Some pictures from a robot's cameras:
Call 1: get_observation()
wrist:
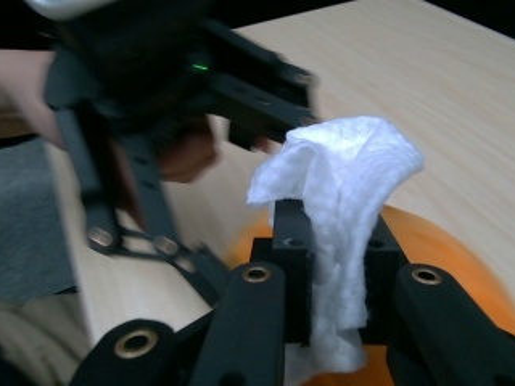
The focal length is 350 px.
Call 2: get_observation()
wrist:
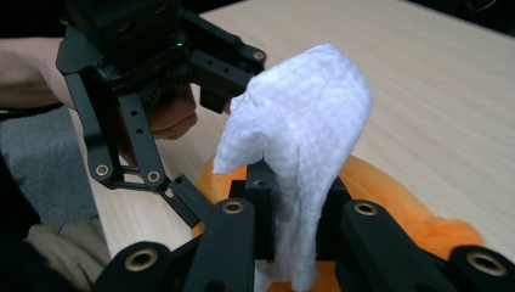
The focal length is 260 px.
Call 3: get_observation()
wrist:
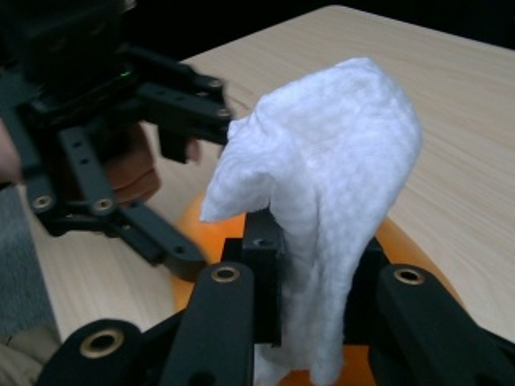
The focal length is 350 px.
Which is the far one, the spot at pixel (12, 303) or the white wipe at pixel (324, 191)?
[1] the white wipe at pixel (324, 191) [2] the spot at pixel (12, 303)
2
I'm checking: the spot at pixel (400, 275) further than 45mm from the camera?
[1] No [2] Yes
2
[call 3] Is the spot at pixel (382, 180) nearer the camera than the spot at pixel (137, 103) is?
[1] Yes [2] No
1
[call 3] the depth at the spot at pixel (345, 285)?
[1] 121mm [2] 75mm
2
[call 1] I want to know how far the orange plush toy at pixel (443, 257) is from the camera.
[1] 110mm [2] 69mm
1
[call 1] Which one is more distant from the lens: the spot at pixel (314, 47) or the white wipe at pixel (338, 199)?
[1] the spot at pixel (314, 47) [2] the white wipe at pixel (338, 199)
1
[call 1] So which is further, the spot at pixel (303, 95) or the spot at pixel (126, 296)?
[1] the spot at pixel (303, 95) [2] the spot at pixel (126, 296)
2
